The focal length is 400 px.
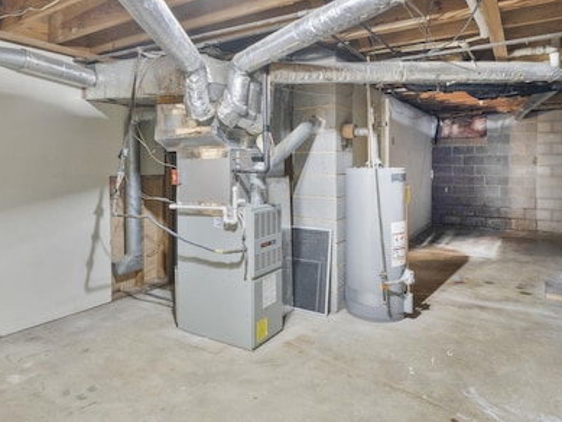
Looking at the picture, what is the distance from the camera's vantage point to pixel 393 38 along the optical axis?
3.18 meters

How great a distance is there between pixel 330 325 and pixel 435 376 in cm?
86

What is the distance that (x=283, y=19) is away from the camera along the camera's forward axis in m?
2.56

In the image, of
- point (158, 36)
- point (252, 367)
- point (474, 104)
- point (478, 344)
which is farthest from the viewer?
point (474, 104)

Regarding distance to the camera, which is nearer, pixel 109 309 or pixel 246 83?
pixel 246 83

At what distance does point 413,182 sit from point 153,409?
5.82m

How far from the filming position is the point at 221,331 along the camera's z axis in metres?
2.71

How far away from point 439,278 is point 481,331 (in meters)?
1.44

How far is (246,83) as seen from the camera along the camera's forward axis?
2548 millimetres

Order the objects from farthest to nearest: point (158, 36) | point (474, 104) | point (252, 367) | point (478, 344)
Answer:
point (474, 104), point (478, 344), point (252, 367), point (158, 36)

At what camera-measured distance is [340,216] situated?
3427 millimetres

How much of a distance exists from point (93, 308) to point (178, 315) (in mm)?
937

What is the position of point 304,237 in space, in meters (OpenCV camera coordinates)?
(0.17, 0.23, 3.46)

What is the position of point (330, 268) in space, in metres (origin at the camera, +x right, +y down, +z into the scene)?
(0.38, 0.47, 3.36)

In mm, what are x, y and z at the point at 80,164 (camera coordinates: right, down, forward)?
(-1679, -391, 3130)

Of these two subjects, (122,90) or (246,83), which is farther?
(122,90)

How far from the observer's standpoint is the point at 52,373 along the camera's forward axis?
2.20m

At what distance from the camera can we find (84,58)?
3137 mm

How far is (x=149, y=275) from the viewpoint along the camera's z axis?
4.02m

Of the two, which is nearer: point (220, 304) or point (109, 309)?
point (220, 304)

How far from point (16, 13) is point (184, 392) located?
2616mm

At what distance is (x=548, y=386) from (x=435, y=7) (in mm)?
2305

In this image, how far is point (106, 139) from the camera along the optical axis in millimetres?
3325
